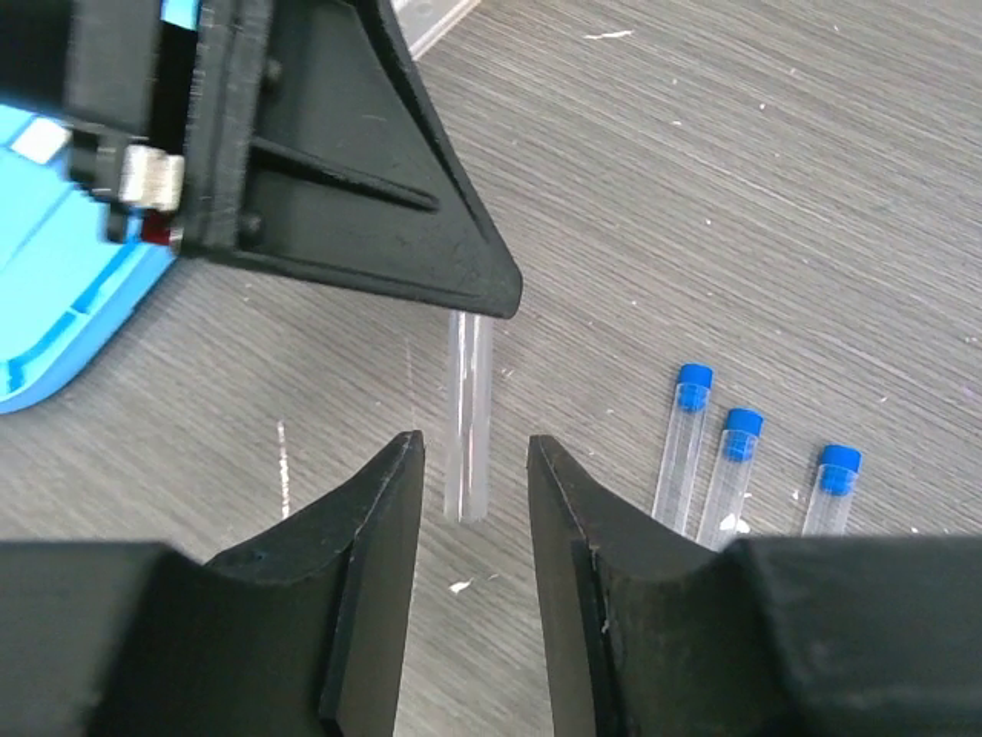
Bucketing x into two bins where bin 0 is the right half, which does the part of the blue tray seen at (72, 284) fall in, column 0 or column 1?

column 1

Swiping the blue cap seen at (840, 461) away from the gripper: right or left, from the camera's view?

right

